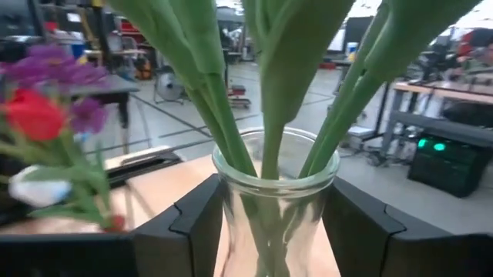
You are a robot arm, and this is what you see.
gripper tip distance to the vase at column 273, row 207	26 millimetres
